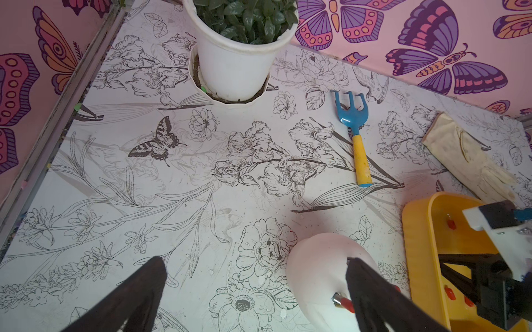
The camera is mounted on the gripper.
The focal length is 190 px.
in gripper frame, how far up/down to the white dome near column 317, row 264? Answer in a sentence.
Move the gripper 12.2 cm down.
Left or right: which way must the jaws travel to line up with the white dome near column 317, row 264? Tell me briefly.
Confirmed: right.
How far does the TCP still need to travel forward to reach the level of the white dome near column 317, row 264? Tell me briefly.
9.1 cm.
